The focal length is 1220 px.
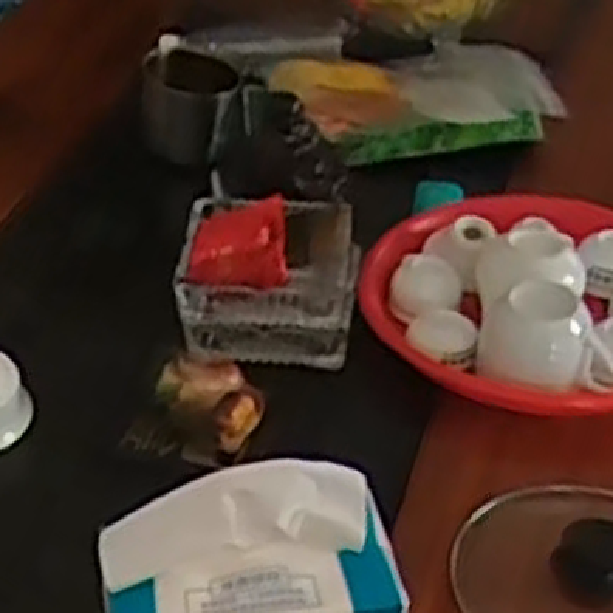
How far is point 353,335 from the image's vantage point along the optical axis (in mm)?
852

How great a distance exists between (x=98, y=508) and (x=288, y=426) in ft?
0.532

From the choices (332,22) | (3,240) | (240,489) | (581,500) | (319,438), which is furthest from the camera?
(332,22)

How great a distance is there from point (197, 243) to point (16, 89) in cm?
45.1

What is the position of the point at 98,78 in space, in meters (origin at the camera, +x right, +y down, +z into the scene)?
(-0.211, -0.230, 1.239)

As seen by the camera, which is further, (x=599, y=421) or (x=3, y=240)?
(x=3, y=240)

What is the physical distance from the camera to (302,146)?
3.350 ft

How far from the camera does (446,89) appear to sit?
1.147 meters

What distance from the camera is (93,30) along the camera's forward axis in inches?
48.42

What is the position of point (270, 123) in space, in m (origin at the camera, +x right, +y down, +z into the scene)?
(-0.032, -0.156, 1.054)

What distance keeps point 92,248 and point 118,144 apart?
9.2cm

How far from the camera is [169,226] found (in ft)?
3.477

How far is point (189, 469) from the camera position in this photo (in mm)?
784

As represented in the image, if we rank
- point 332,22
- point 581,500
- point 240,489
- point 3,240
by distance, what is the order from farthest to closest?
point 332,22 → point 3,240 → point 581,500 → point 240,489

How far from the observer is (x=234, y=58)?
120.3 centimetres

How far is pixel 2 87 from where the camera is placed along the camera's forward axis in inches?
48.50

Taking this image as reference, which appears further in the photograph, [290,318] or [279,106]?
[279,106]

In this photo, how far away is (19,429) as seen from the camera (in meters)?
0.818

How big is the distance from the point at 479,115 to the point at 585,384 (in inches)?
13.79

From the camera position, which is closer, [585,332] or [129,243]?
[585,332]

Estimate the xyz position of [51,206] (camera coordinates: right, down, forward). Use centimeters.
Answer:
(-21.4, -8.4, 102.1)

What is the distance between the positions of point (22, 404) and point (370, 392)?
24.2cm

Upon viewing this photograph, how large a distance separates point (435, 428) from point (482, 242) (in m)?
0.147
